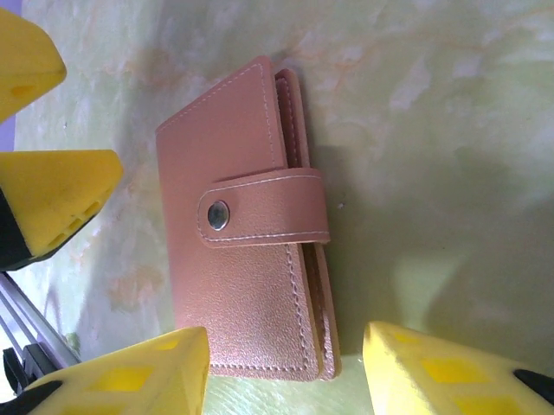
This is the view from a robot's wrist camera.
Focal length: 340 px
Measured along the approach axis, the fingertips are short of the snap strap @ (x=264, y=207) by 22 millimeters.
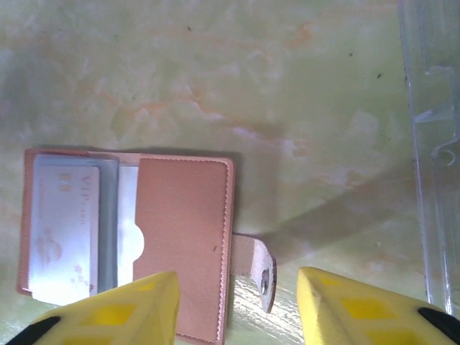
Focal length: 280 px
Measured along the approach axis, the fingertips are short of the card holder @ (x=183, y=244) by 61 millimeters.
